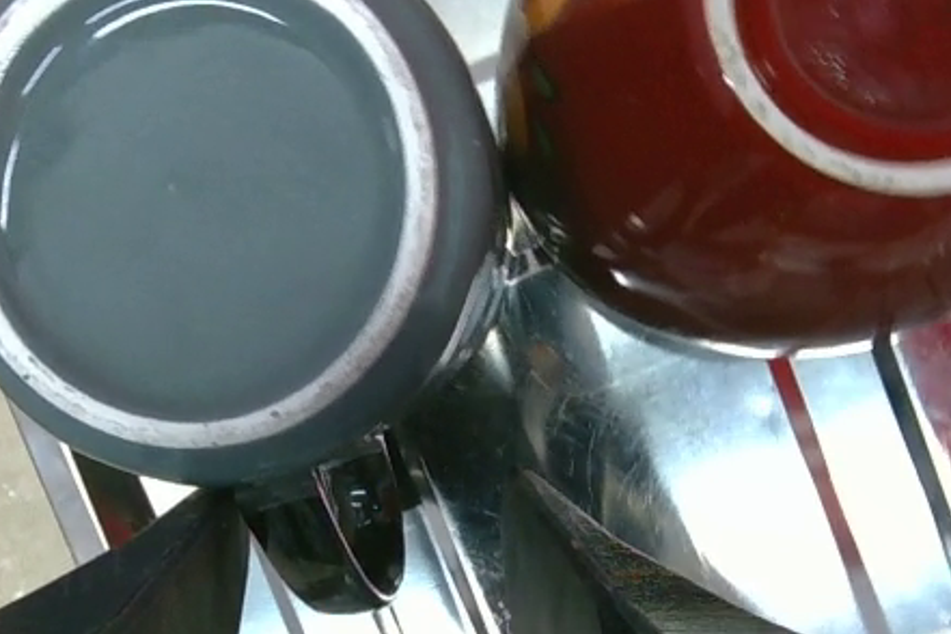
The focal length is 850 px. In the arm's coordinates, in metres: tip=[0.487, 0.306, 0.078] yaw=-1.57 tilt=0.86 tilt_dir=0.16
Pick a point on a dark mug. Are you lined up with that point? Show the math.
Dark mug: at (218, 197)
Going straight down, the gripper lands at: (396, 472)
Offset right in the image ~ -0.015 m
Offset up in the image ~ 0.045 m
Image right, in the arm's axes = (cos(yaw), sin(yaw)) = (cos(-1.57), sin(-1.57)) = (0.001, -1.000)
Image up, in the arm's axes = (-sin(yaw), cos(yaw)) = (1.000, 0.001)
Move = offset right * image right + offset up * image up = -0.015 * (0.001, -1.000) + 0.045 * (1.000, 0.001) = (0.045, 0.015) m
Target = tip + move = (0.487, 0.306) + (0.045, 0.015) = (0.532, 0.321) m
Length of the move = sqrt(0.045**2 + 0.015**2) = 0.047 m
Lined up (within 0.02 m)? 0.047 >= 0.02, so no
